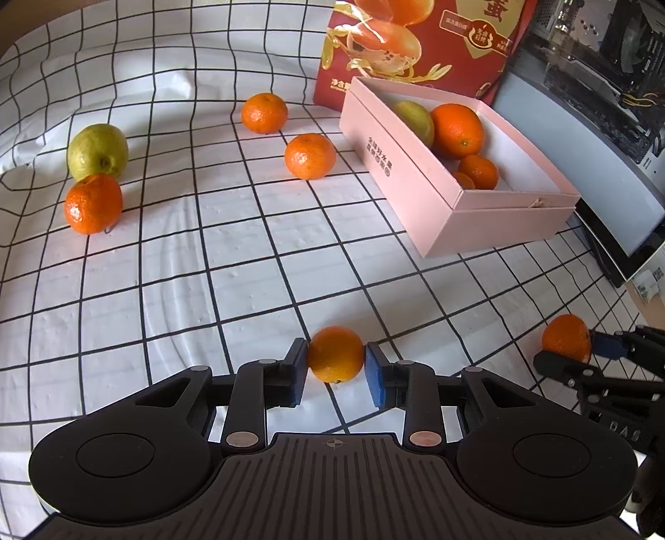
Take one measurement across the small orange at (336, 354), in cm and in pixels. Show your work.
Physical size ≈ 2.8 cm
Edge pixels: (336, 325), (336, 383)
Apparent size = 383 − 325 = 58 px
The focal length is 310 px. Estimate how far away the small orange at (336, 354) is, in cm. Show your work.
Depth = focal length × physical size / apparent size = 310 × 2.8 / 58 = 15.0 cm
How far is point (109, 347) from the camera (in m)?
0.144
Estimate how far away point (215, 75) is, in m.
0.270
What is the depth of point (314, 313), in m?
0.186
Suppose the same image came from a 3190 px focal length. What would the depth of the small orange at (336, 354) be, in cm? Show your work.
Depth = focal length × physical size / apparent size = 3190 × 2.8 / 58 = 154.0 cm
